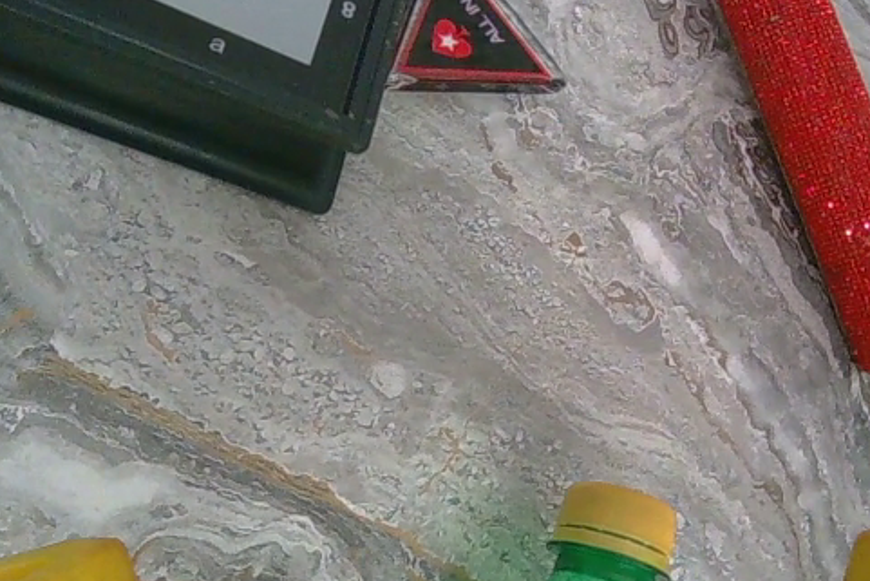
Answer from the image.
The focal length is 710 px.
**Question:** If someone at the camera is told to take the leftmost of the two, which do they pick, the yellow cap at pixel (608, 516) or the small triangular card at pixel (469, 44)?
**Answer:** the small triangular card

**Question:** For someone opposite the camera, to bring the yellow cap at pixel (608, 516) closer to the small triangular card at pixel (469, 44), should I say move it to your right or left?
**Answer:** right

